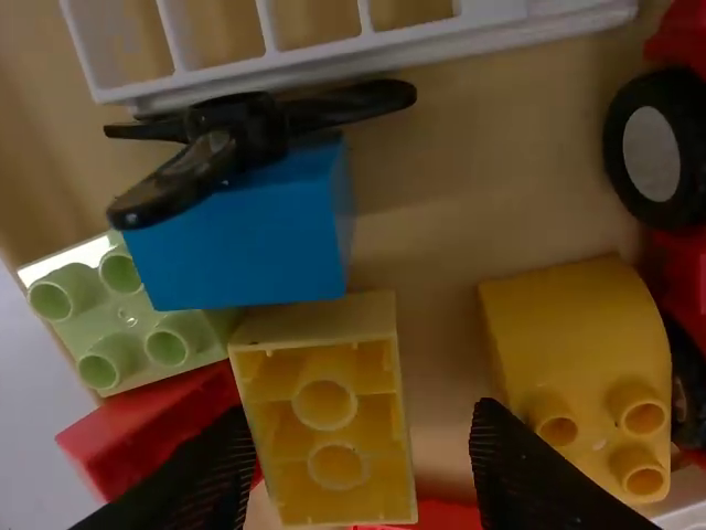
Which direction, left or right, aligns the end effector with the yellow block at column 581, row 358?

right

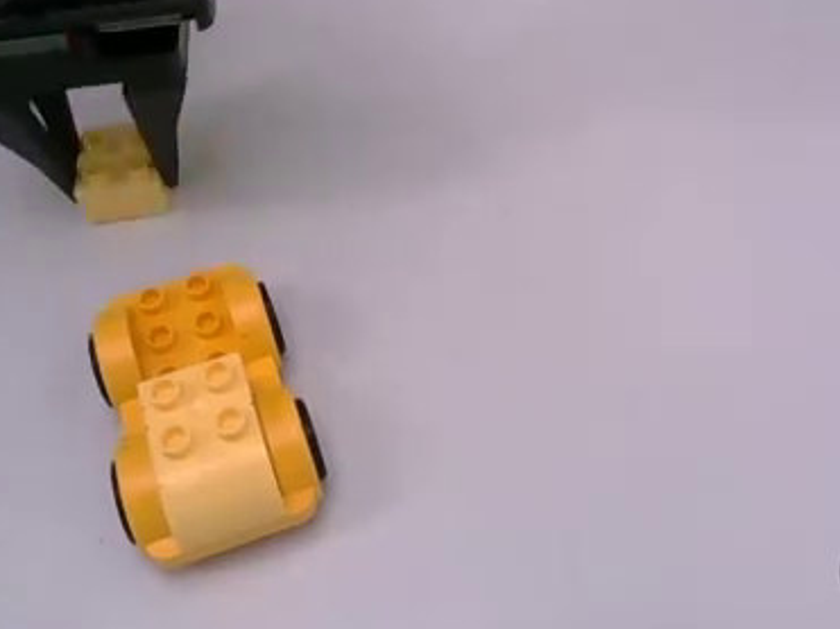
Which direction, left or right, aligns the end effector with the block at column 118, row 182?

left

